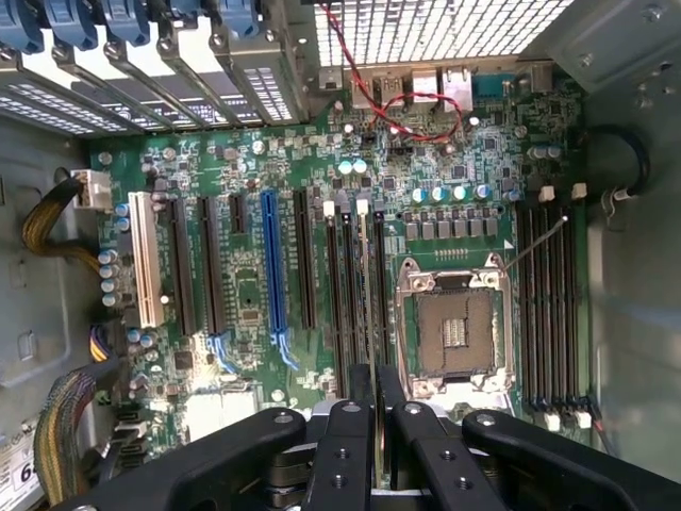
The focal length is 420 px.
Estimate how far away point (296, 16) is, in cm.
17.3
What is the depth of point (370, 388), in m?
0.128
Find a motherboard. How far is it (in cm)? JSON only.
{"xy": [275, 258], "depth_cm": 26.9}
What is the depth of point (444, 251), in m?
0.278
